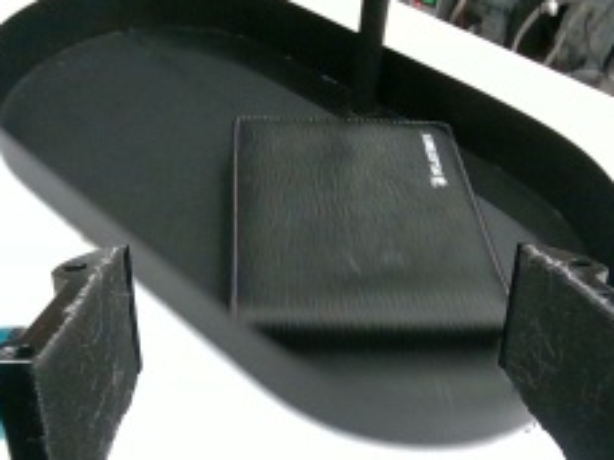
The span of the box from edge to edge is 93 mm.
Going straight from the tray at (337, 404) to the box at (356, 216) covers 80 mm.
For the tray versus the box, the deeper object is the box.
